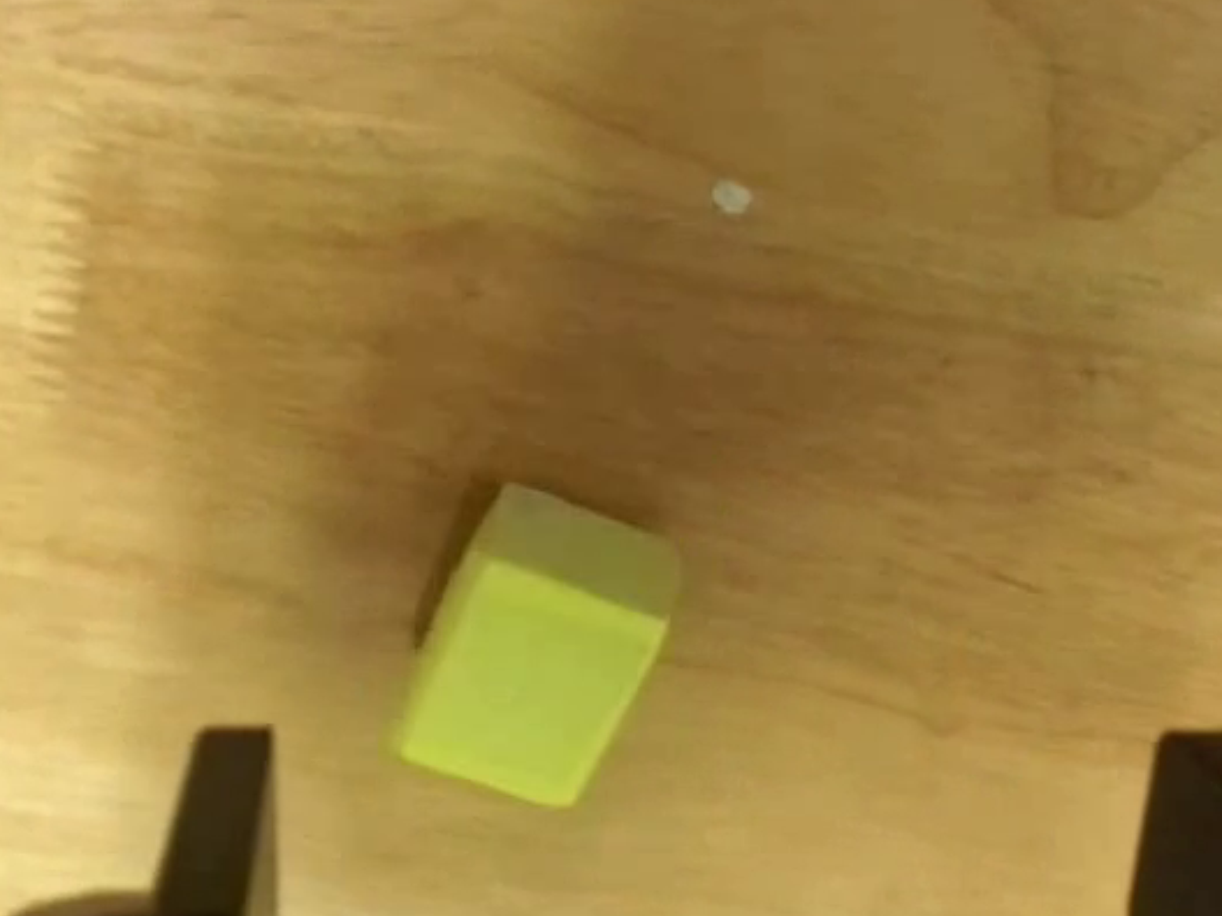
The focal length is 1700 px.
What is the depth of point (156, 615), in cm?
26.0
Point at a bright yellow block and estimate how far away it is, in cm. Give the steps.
Position in the image: (543, 634)
Opposite edges: (489, 784), (591, 513)
Apparent size = √((591 − 489)² + (784 − 513)²) = 290 px
Actual size ≈ 4.2 cm
Distance = focal length × actual size / apparent size = 1700 × 4.2 / 290 = 24.6 cm
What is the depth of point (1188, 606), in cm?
26.4
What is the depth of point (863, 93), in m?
0.23
